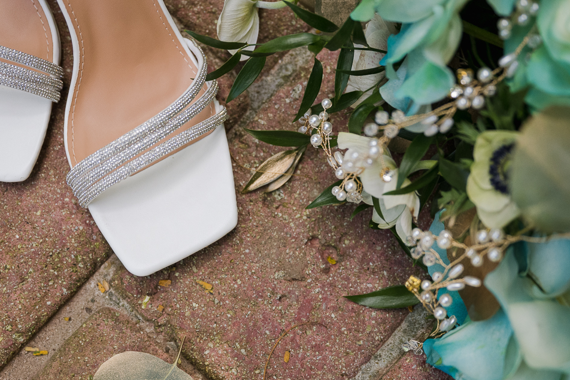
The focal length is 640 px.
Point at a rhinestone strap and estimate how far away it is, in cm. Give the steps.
Pixel: (145, 139)
Edges: (75, 194), (217, 87)
Apparent size = sqrt((217 - 75)^2 + (194 - 87)^2) = 178 px
True size ≈ 9.9 cm
Distance = focal length * true size / apparent size = 640 * 9.9 / 178 = 35.6 cm
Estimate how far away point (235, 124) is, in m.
0.374
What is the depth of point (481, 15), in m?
0.273
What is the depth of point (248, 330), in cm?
35.9
